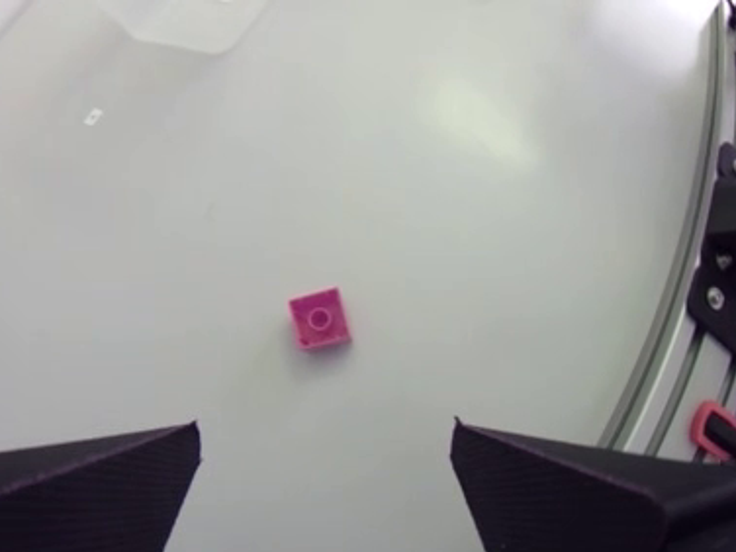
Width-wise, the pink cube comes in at 30 millimetres.
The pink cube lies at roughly 271 millimetres from the camera.
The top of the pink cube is 24 millimetres above the tabletop.
